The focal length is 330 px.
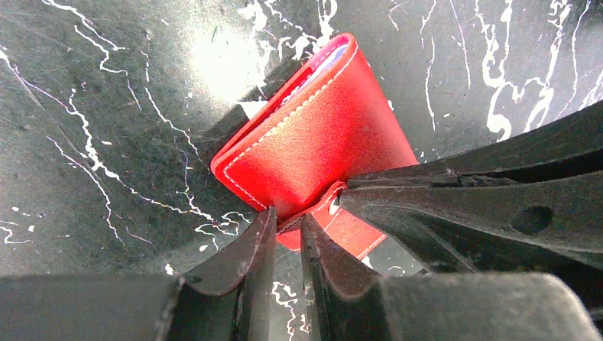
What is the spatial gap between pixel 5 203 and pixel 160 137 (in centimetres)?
5.4

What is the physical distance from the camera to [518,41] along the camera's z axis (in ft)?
0.624

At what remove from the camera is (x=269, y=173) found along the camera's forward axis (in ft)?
0.432

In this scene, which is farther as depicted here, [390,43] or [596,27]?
[596,27]

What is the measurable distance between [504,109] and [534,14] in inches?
2.21

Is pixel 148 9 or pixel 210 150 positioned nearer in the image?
pixel 148 9

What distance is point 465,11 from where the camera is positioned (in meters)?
0.161

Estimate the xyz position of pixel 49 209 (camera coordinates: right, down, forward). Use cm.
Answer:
(-8.9, 1.4, 11.3)

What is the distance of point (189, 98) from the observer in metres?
0.118

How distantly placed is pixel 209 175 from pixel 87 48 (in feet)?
0.201

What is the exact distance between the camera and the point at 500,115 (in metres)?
0.217

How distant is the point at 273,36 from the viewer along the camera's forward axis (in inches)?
4.82

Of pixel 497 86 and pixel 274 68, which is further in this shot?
pixel 497 86

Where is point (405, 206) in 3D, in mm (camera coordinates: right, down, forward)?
(37, 13, 117)

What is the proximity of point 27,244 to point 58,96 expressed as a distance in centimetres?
5.7

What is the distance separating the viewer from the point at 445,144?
0.670 feet

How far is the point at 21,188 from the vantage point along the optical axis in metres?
0.105

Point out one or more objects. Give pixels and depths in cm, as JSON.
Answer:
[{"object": "card holder", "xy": [316, 134], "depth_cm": 13.1}]
